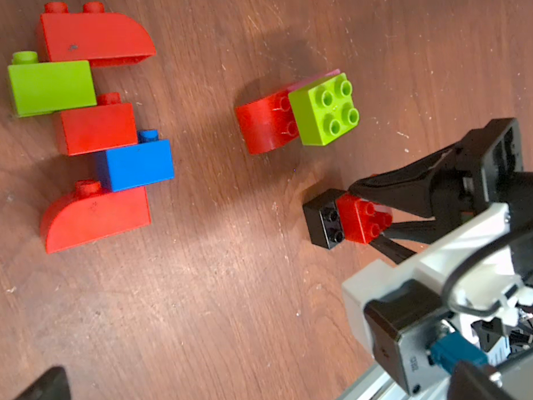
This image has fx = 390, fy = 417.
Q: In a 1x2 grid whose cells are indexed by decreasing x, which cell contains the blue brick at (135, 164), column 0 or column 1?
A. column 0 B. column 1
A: B
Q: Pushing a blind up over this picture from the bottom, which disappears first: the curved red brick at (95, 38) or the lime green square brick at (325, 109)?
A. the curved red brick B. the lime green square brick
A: B
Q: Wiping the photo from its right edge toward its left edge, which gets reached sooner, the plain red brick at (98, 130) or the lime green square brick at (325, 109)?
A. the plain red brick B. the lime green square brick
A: B
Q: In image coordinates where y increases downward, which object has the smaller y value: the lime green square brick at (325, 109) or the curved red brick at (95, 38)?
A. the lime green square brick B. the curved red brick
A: B
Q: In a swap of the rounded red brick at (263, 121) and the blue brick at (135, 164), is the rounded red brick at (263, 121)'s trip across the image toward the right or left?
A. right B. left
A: B
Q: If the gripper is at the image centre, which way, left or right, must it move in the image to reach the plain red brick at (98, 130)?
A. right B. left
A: B
